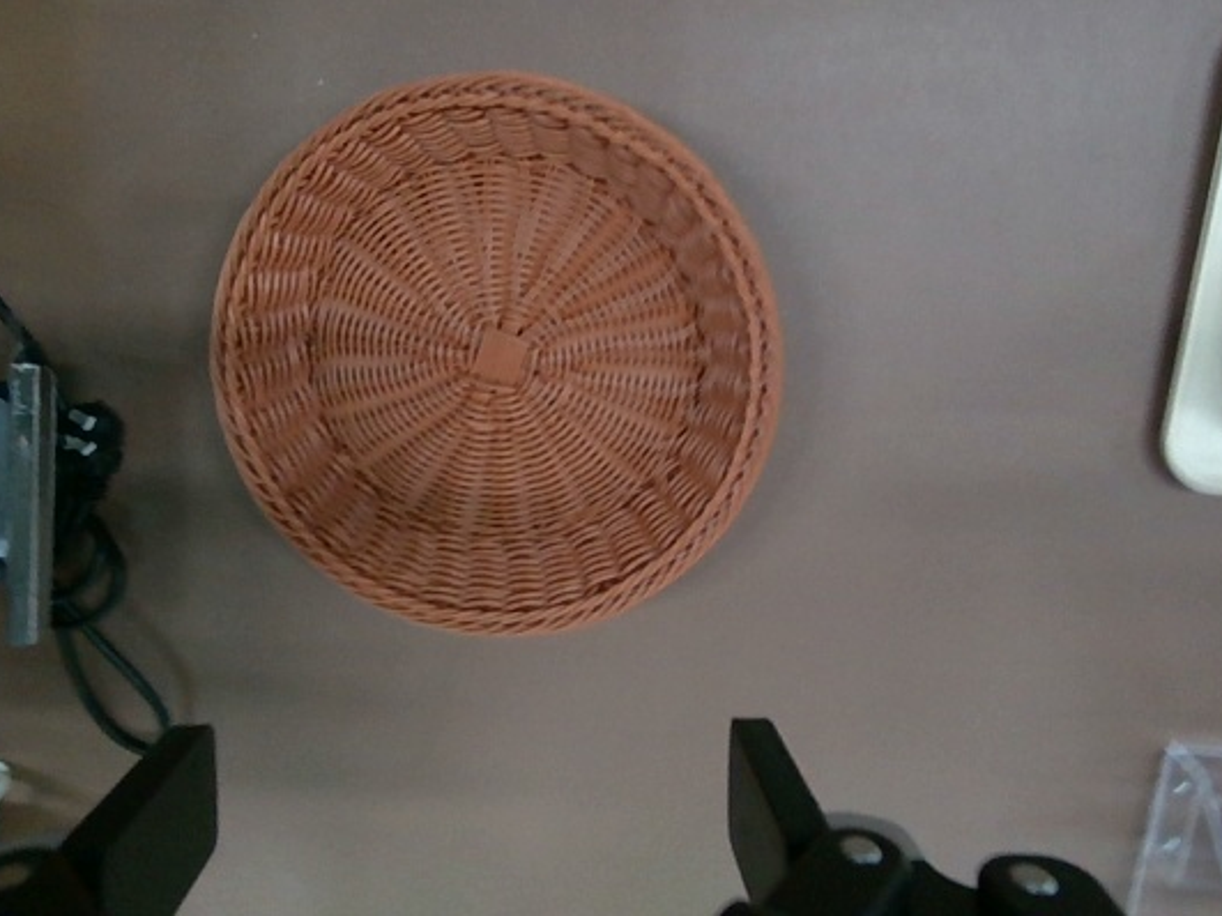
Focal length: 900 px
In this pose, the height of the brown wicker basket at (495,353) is six centimetres.
